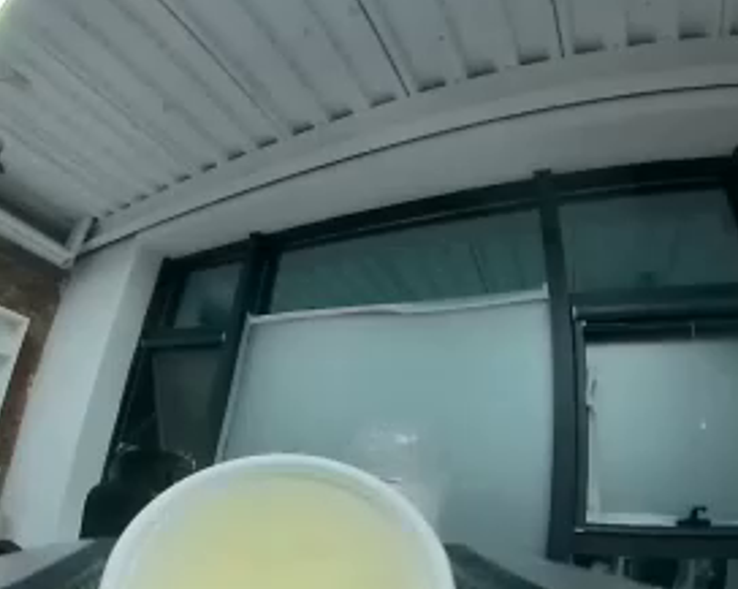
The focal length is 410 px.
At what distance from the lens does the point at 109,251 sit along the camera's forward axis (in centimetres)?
284.7

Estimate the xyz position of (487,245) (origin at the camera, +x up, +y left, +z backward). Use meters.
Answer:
(0.240, -0.576, -2.030)

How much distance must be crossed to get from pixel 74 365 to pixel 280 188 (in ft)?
6.356

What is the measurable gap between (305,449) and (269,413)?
293 mm

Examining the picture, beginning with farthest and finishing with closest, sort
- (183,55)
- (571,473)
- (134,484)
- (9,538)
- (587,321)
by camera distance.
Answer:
(9,538)
(183,55)
(587,321)
(571,473)
(134,484)

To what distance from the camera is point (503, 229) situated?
2.029m

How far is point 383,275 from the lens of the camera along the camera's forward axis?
7.203 feet

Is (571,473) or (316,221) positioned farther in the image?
(316,221)

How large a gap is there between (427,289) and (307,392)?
778 millimetres

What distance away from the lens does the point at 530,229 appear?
1.976 metres

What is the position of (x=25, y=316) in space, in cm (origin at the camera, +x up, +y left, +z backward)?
(-10.5, 278.6, -261.1)

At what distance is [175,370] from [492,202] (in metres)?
2.130

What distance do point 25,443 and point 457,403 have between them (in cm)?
308.7

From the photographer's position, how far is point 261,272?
247.3 centimetres

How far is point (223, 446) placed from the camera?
198.7cm

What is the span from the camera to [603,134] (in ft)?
5.421

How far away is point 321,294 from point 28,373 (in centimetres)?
255.6

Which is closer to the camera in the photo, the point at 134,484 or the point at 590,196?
the point at 134,484

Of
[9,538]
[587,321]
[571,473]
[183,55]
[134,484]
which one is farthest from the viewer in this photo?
[9,538]

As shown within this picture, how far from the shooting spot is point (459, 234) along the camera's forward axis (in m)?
2.116

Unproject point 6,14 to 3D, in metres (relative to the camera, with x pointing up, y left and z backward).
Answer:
(1.445, 1.625, -1.311)

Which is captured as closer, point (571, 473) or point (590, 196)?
point (571, 473)

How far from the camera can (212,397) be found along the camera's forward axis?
205.9 cm
